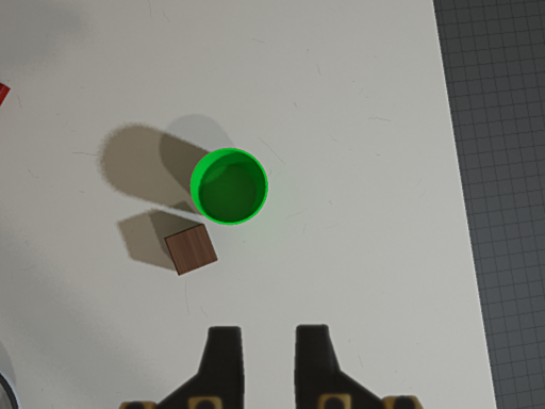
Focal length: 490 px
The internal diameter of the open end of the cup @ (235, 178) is 57 millimetres.
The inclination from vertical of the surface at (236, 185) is 90°.
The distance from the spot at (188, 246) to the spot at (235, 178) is 77 millimetres.
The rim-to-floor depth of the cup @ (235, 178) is 55 millimetres.
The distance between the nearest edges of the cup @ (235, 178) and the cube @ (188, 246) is 6 millimetres.
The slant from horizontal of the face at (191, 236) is 0°.
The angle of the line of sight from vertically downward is 6°.
